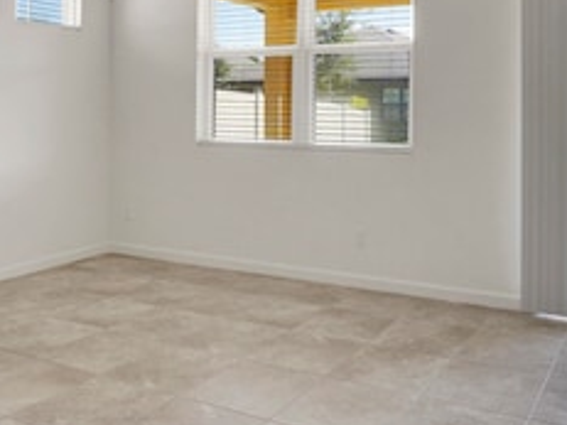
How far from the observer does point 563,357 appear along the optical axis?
3448 mm

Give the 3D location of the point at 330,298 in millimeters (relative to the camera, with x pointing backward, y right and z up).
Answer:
(-4558, 329, -528)

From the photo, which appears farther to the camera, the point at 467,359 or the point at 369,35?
the point at 369,35

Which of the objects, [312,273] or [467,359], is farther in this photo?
[312,273]

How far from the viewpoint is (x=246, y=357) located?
3574mm

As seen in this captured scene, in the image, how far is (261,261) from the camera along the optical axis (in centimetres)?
521

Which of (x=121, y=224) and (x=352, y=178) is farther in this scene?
(x=121, y=224)

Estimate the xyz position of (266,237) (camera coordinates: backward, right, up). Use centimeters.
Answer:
(-516, -10, -15)

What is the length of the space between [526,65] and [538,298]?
1406 millimetres

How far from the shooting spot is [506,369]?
331 cm

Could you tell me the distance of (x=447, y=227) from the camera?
4.37 meters

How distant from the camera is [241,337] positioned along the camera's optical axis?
3855mm

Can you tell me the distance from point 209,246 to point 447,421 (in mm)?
2965

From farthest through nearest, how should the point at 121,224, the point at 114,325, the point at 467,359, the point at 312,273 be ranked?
the point at 121,224 > the point at 312,273 > the point at 114,325 > the point at 467,359

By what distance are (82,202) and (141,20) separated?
156cm

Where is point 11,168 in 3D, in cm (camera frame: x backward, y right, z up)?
(-515, -195, 36)

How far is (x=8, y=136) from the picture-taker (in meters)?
5.10

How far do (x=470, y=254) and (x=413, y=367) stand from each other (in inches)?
46.9

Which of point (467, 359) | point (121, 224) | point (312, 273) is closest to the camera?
point (467, 359)

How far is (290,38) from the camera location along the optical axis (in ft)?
16.2

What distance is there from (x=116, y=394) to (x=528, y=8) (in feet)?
9.90

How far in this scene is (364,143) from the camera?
15.3ft

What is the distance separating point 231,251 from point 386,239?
1.31 m
